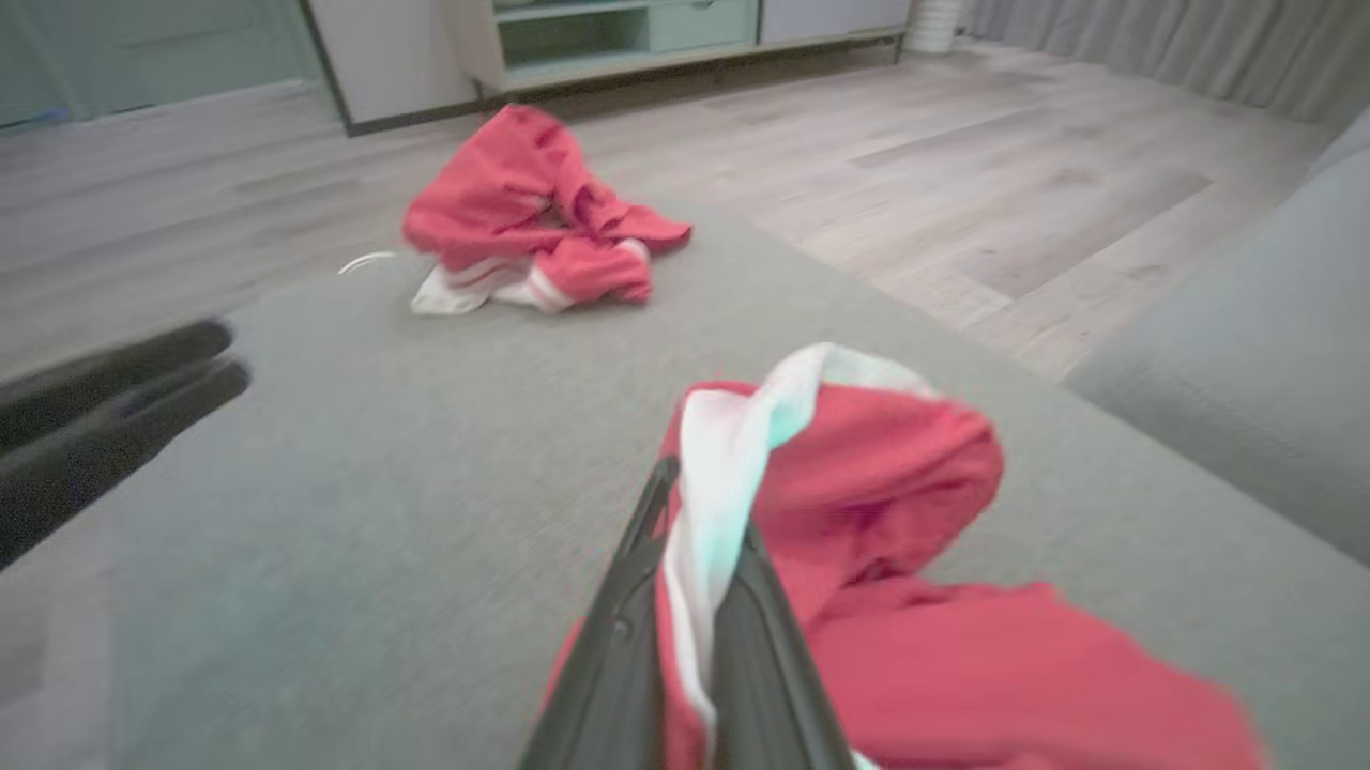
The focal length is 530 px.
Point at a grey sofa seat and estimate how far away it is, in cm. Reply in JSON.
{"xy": [1234, 372], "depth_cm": 37.1}
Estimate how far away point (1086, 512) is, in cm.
23.5
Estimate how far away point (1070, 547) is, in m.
0.22
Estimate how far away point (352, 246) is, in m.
1.23
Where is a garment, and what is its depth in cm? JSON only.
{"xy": [535, 236], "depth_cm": 34.7}
